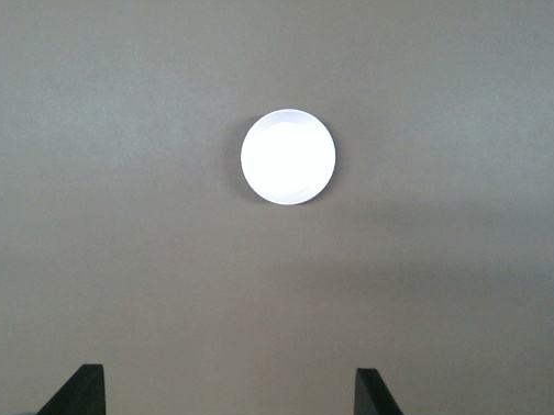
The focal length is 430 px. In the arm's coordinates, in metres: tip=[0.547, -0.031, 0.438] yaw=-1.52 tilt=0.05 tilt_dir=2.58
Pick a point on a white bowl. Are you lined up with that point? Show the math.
White bowl: pixel (287, 156)
Spot straight below the gripper: (259, 235)
Error right in the image ~ 0.040 m
Error up in the image ~ 0.108 m
Image right, in the arm's axes = (cos(yaw), sin(yaw)) = (cos(-1.52), sin(-1.52)) = (0.051, -0.999)
Image up, in the arm's axes = (-sin(yaw), cos(yaw)) = (0.999, 0.051)
Move = error right * image right + error up * image up = 0.040 * (0.051, -0.999) + 0.108 * (0.999, 0.051) = (0.110, -0.034) m
Goal = tip + move = (0.547, -0.031) + (0.110, -0.034) = (0.657, -0.065) m
Length of the move = sqrt(0.110**2 + (-0.034)**2) = 0.115 m
Lined up (within 0.02 m)? 0.115 >= 0.02, so no
